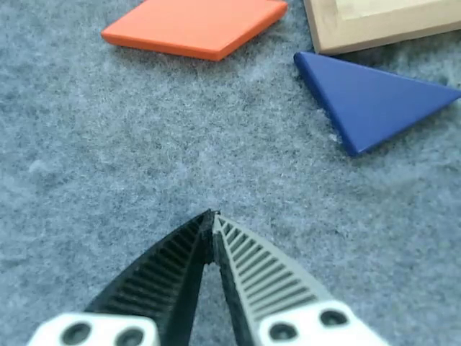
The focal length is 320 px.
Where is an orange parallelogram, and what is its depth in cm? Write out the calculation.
Location: (196, 26)
Opposite edges: (102, 30), (263, 30)
Size in pixels = 263 − 102 = 161 px
True size ≈ 6.3 cm
Depth = focal length × true size ÷ size in pixels = 320 × 6.3 ÷ 161 = 12.5 cm
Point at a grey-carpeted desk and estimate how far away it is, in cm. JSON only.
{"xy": [93, 151], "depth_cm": 13.6}
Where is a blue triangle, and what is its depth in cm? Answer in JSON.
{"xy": [370, 97], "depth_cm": 12.0}
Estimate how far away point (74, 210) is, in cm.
13.5
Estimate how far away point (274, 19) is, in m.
0.13
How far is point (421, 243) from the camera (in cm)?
12.3
